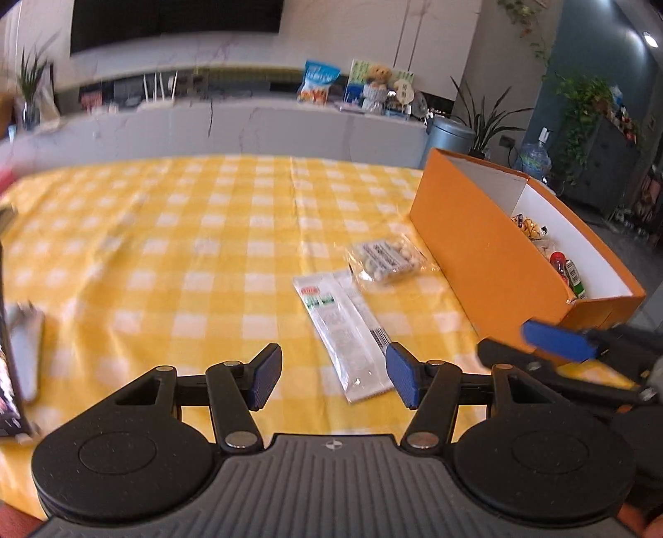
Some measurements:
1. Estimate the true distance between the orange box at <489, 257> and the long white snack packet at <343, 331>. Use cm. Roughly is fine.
16 centimeters
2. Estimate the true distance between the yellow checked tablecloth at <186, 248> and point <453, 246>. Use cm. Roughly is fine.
30 centimeters
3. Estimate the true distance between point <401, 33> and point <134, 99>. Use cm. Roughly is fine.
150 centimeters
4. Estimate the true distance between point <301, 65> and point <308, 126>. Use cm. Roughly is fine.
39 centimeters
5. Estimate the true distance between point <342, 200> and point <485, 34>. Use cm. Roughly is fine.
192 centimeters
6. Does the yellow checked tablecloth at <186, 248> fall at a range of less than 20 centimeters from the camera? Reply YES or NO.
NO
